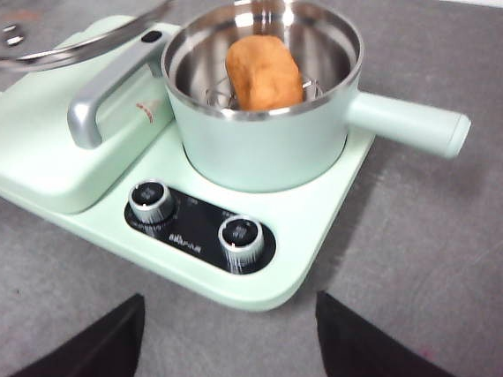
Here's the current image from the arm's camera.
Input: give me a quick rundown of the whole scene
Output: A pale mint cooking appliance sits on a dark grey surface, with an open pot on its right side and a flat covered section on its left. A rounded orange-brown item sits in the pot, and part of a glass lid shows at the upper left. Two dark, blurry gripper tips are visible at the bottom edge.
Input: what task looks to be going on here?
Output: The gripper seems to be putting a food item into a cooking vessel or taking it out.
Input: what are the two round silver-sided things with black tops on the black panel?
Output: control knobs
Input: If the end effector wanted to touch the orange-brown potato at pixel 262,71, how should it shift along each of its own axes? Round it. Reply in plain English.
Output: The three-part move needed to put the fingertips on the orange-brown potato at pixel 262,71 is 3 cm to the right, 6 cm up and 22 cm forward.
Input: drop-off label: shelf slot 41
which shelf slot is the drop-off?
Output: The drop-off is shelf slot 41.
